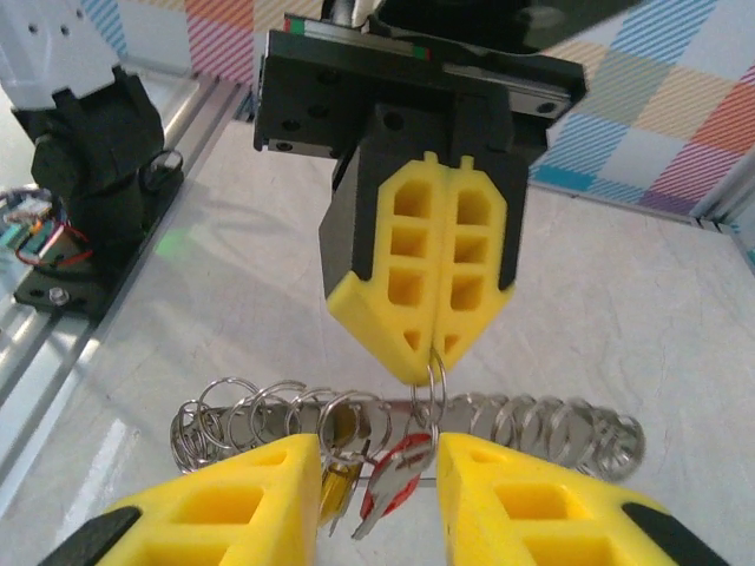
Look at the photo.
Prompt: which way would the base mount at column 83, row 153 have to go, left or right, to be in the middle of the frame horizontally?
Response: right

Prompt: If the yellow-tagged key at column 339, row 482 were picked up and set down at the base mount at column 83, row 153, which way would it have moved across the image: left or right?
Response: left

Prompt: To reach the yellow-tagged key at column 339, row 482 in this image, which way should the base mount at column 83, row 153 go vertically?
Response: down

Prompt: Would the fingertips overshoot the base mount at column 83, row 153 if the gripper advanced 40 centimetres?
Response: yes

